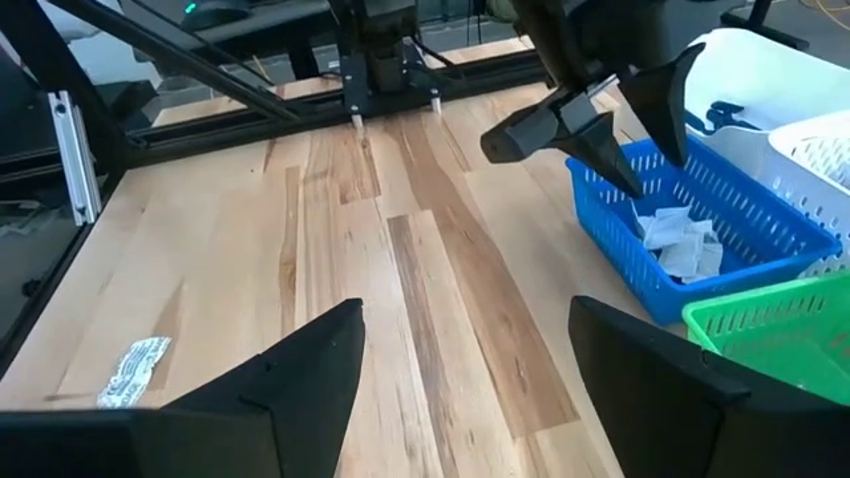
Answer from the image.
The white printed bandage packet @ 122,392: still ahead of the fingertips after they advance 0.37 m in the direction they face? no
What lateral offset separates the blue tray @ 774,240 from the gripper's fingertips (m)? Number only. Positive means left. -0.225
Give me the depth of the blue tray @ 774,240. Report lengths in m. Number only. 0.296
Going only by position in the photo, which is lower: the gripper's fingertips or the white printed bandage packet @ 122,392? the white printed bandage packet @ 122,392
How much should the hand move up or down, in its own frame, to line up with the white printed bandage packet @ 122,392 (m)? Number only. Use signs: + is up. -0.154
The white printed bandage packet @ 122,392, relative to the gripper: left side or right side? left
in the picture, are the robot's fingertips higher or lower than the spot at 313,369 higher
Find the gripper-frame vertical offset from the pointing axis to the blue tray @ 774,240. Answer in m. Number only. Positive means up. -0.050
